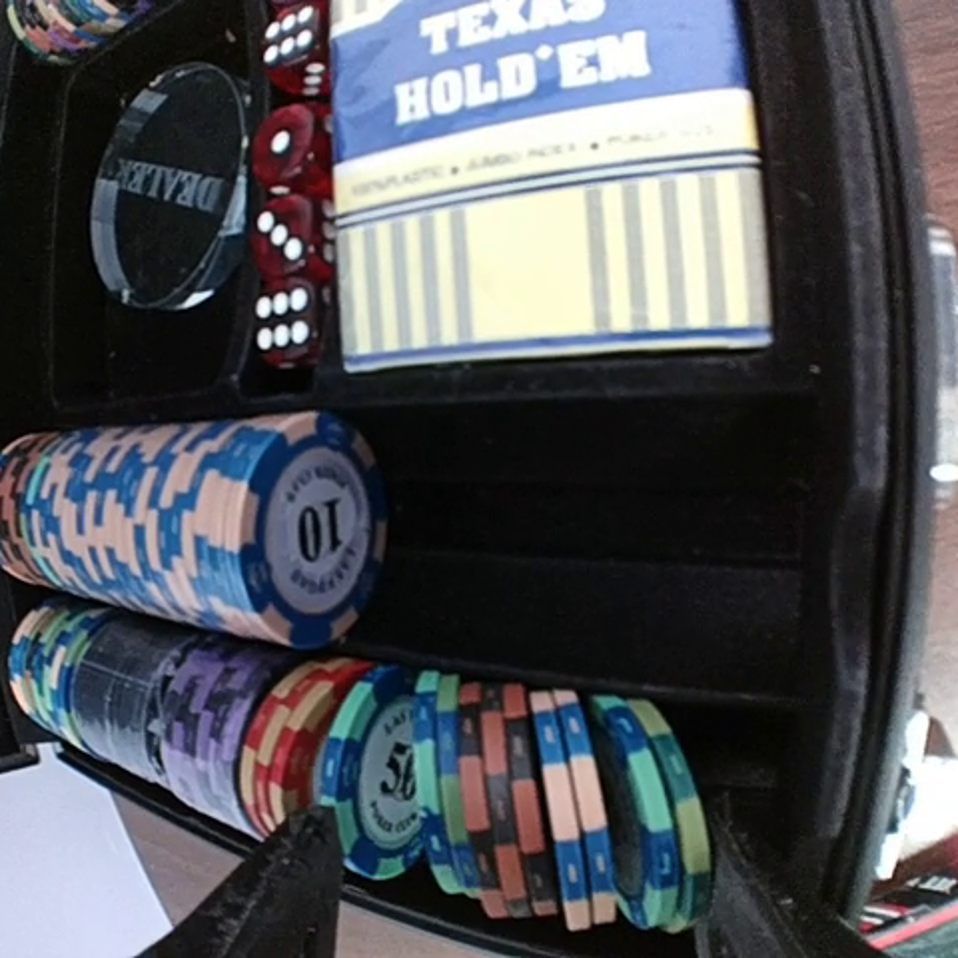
To grasp the black case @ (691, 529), the jaws have to slide right.
Counting only the direction the gripper points, the black case is ahead of the jaw tips by 0.03 m.
To line the gripper up with the black case in its own frame, it must move 0.04 m up.
